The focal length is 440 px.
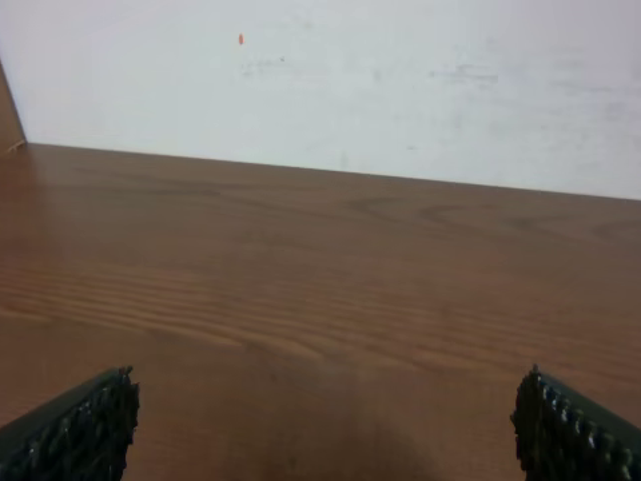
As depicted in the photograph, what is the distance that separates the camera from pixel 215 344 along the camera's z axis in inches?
12.96

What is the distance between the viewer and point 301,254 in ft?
1.43

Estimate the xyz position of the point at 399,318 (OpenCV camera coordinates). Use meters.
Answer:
(0.066, 0.065, 0.361)

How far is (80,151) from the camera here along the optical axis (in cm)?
64.3

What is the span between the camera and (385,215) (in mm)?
510

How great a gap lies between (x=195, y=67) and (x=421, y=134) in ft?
1.01

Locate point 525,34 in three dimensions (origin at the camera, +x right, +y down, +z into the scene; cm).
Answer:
(24.0, -24.1, 49.8)

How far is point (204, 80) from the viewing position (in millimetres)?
575

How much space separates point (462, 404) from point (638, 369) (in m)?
0.15

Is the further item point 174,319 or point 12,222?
point 12,222

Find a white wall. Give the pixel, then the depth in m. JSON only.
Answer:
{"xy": [436, 80], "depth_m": 0.536}

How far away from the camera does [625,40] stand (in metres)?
0.49

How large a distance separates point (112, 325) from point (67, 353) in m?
0.04

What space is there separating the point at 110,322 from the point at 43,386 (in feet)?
0.21

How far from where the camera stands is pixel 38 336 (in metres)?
0.33

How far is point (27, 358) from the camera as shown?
0.31m

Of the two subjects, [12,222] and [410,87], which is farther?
[410,87]

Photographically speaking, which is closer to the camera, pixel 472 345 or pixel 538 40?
pixel 472 345
